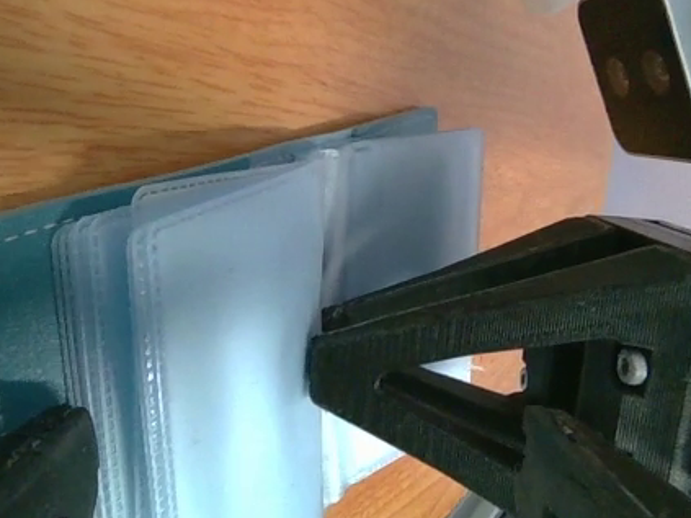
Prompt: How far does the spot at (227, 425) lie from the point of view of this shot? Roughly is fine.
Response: Depth: 11 centimeters.

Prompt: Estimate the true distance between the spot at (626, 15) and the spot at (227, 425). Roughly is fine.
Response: Close to 12 centimeters.

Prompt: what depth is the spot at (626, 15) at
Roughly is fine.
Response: 14 centimeters.

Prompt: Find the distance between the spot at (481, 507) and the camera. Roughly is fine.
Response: Close to 37 centimeters.

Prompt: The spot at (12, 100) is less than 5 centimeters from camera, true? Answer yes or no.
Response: No

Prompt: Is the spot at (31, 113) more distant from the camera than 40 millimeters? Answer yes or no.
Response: Yes

